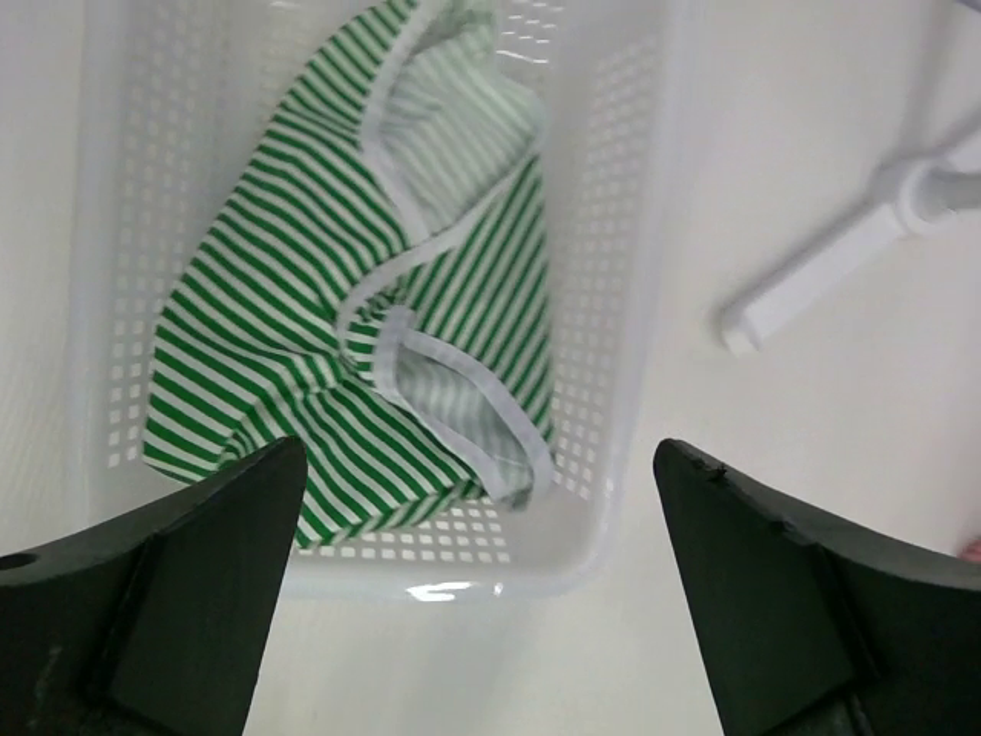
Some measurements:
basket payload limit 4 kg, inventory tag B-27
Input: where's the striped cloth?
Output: inside the white plastic basket
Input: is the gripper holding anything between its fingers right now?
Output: No, there's nothing gripped between the fingers.
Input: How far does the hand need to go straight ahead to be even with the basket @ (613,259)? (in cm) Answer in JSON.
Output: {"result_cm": 17.1}
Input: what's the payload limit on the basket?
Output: 4 kg
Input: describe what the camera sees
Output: Two dark gripper fingers are over a white surface with a white perforated basket holding a crumpled green and white striped cloth, and part of a white stand is at the right.
